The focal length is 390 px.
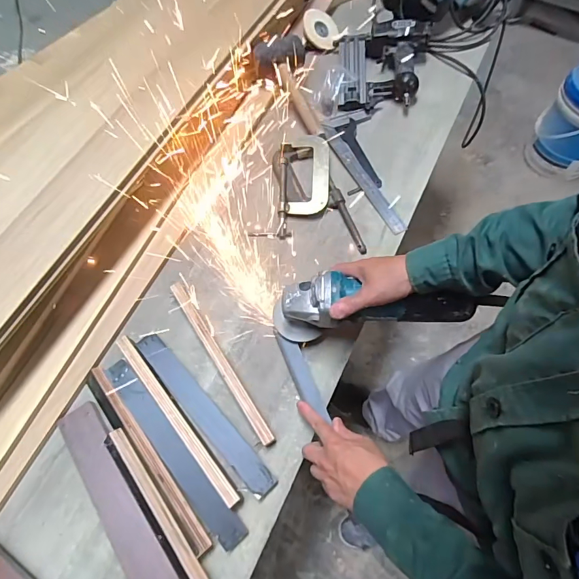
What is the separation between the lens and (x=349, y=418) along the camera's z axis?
1267 mm

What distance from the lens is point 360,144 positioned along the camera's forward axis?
804 mm

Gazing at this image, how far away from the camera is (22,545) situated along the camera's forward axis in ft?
1.643

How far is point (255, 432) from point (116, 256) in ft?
1.215

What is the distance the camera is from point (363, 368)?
1348mm

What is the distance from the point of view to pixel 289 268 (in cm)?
68.5

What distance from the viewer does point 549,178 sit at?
5.418ft

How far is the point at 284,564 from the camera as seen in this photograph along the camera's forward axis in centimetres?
110.4

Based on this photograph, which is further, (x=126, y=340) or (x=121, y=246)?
(x=121, y=246)

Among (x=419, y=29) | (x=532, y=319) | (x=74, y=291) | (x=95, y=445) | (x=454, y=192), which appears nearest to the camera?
(x=532, y=319)

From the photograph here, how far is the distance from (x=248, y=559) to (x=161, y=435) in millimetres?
196

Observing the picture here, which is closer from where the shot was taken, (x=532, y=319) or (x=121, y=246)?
(x=532, y=319)

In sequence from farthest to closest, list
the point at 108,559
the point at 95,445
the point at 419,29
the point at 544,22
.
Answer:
1. the point at 544,22
2. the point at 419,29
3. the point at 95,445
4. the point at 108,559

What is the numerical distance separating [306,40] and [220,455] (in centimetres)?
88.3

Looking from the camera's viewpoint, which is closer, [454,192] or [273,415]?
[273,415]

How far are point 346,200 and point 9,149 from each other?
576 millimetres

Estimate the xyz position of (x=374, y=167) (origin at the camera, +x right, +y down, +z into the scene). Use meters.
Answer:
(0.168, -0.242, 0.779)

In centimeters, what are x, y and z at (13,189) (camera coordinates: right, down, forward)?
(-42.5, -15.3, 60.5)

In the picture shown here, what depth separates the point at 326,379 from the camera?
601 mm

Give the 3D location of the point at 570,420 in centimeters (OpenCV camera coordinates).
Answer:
(17.9, 8.3, 25.0)

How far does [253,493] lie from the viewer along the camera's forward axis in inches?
20.51

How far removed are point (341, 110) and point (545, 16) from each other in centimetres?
195.6

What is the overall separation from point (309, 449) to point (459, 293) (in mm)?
291
